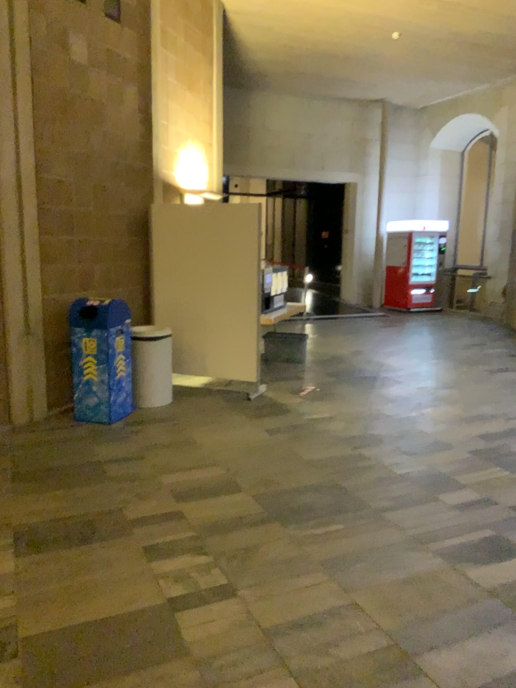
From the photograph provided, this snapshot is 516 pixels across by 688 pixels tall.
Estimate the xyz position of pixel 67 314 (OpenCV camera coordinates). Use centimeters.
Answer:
(-165, -19, 500)

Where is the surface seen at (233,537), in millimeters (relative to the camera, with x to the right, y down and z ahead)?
(-122, 1059, 3027)

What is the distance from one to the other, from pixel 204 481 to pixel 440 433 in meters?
2.04

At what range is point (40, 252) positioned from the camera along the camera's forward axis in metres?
4.82

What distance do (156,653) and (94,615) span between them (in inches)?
14.4

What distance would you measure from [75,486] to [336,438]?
2.01 meters

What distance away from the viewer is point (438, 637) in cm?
228

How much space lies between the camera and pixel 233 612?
95.5 inches

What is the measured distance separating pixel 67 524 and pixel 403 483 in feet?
6.82

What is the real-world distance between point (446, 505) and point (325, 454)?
1.02 m

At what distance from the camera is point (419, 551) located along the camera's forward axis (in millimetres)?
2926

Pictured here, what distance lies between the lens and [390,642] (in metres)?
2.24

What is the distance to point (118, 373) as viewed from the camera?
4887 millimetres

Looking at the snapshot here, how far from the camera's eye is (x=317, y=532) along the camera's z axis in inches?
122

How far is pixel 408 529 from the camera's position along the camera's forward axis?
315cm

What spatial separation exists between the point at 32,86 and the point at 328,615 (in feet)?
14.3

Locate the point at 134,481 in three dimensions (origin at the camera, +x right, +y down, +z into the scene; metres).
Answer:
(-0.79, 0.94, 3.73)

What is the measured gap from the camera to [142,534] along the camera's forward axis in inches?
120
